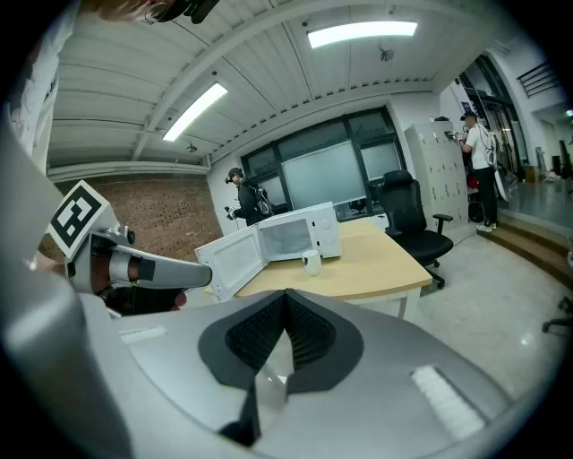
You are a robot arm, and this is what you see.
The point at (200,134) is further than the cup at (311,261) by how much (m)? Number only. 1.58
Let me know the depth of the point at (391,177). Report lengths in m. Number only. 1.18
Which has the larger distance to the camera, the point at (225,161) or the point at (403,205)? point at (225,161)
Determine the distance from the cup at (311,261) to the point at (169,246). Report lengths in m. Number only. 3.19
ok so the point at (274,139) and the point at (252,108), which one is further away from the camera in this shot point at (274,139)
